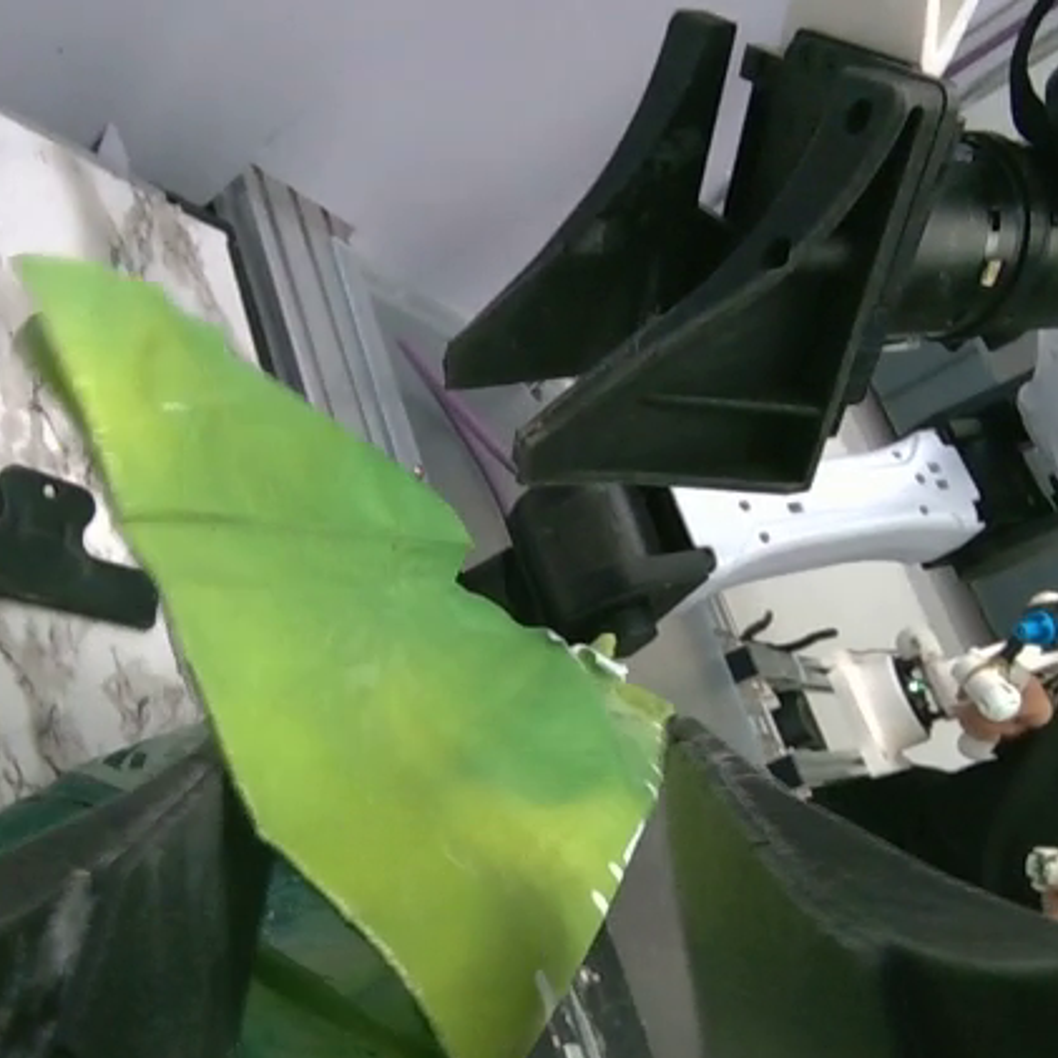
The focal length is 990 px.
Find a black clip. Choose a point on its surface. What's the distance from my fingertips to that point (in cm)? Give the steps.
Where the fingertips would meet: pixel (469, 739), depth: about 14.9 cm
Black clip: pixel (21, 551), depth: about 32.9 cm
Ahead = object depth - fingertip depth = 32.9 - 14.9 = 18.0 cm
Right of the fingertips: about -15.9 cm
Down from the fingertips: about -4.0 cm
Straight-line distance = sqrt(ahead^2 + right^2 + down^2) = sqrt(18.0^2 + (-15.9)^2 + (-4.0)^2) = 24.3 cm
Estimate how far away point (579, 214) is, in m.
0.287
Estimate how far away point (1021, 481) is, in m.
0.552
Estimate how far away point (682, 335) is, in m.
0.236
